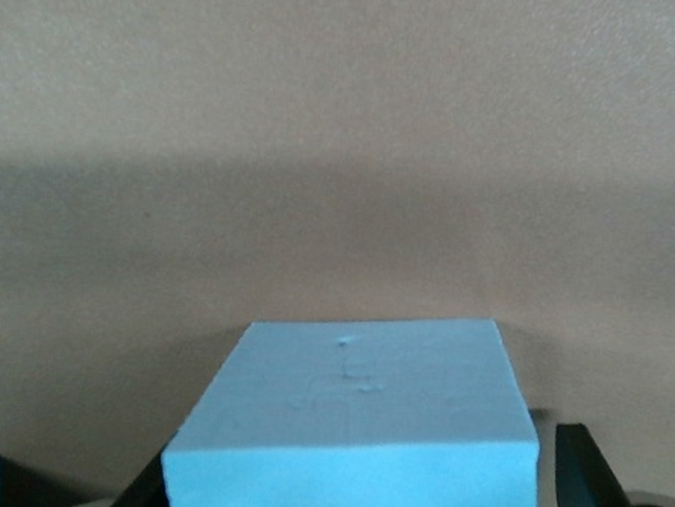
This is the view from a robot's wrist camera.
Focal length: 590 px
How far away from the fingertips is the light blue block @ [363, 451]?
I estimate 75 millimetres.
